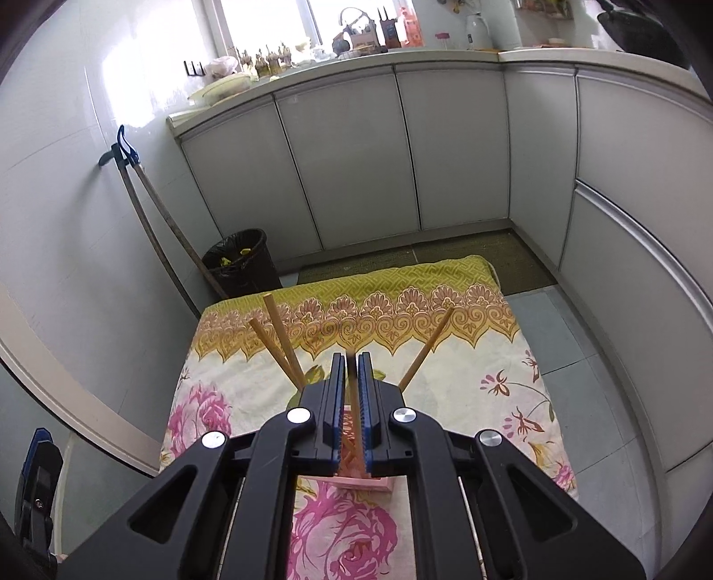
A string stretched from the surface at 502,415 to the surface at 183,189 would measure 108.6 centimetres.
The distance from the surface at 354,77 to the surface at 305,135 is 25.9 centimetres.
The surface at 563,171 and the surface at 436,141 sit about 44.4 centimetres from each other.
